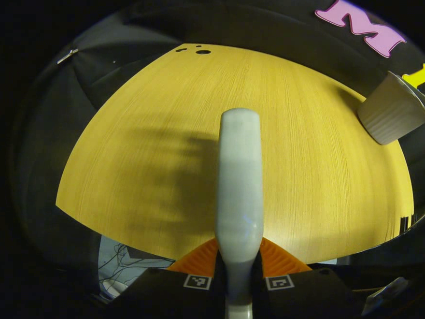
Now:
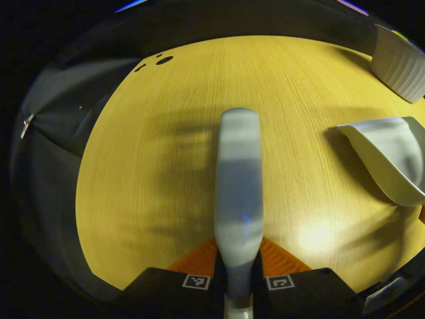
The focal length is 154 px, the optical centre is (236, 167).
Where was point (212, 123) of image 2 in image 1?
hidden
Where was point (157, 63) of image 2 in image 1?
[196, 52]
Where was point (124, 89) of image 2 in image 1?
[164, 62]
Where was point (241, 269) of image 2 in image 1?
on the gripper
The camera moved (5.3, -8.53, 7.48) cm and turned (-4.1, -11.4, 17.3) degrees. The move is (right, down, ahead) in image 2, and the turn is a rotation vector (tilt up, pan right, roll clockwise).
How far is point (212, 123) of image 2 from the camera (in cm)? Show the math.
Match in image 1: hidden, so can't triangulate
Estimated depth: about 21.0 cm
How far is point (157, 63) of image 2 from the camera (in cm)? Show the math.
Match in image 1: (196, 52)
Lens distortion: too large to triangulate
Estimated depth: about 33.5 cm
